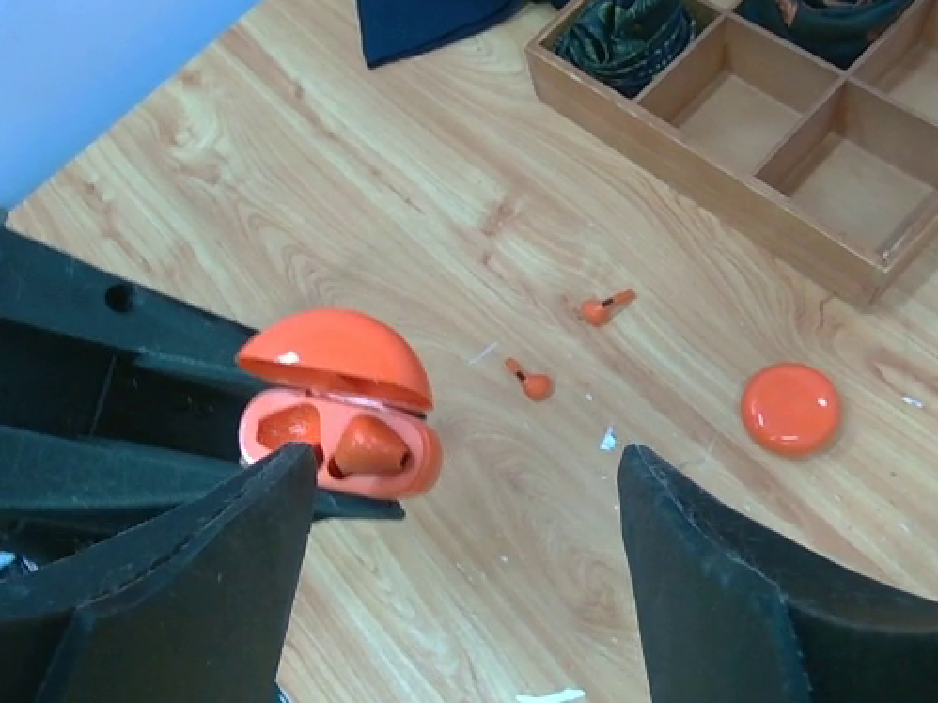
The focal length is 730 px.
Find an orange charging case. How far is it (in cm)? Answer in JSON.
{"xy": [354, 397], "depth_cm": 17.1}
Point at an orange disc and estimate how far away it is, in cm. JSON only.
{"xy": [792, 403], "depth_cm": 37.5}
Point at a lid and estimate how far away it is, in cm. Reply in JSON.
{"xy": [328, 350], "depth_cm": 16.0}
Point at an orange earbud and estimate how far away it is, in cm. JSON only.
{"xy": [536, 384], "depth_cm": 42.3}
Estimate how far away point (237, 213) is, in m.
0.533
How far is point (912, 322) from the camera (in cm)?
39.6
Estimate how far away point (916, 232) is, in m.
0.364
